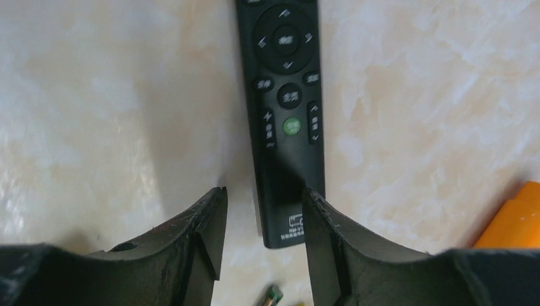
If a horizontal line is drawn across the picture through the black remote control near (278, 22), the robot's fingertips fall below it.
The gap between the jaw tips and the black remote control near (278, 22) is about 8 centimetres.
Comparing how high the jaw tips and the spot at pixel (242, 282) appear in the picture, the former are higher.
